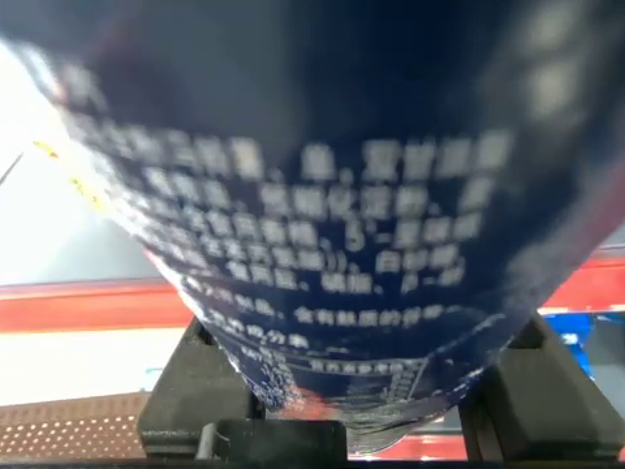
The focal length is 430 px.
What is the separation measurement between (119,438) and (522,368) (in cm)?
36.4

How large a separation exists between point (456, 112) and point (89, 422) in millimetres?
402

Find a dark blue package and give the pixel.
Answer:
[332,196]

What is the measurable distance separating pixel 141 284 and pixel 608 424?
0.341m

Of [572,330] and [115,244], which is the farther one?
[572,330]

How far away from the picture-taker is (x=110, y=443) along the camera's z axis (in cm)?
35.3

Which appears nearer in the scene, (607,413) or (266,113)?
(266,113)

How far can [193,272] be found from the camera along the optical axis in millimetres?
50

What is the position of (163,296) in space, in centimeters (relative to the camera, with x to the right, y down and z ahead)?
(-12.2, 5.0, 34.7)

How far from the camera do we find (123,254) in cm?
37.8

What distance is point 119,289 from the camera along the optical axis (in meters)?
0.353

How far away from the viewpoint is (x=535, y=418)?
0.070m

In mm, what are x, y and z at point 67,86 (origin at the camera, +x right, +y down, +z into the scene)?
(-20, -12, 35)

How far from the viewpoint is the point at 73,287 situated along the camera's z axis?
0.363 meters

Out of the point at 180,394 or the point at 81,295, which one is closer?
the point at 180,394

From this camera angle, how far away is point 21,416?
0.359m

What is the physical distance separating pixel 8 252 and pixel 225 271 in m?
0.459

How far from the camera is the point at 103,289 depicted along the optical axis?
1.168ft
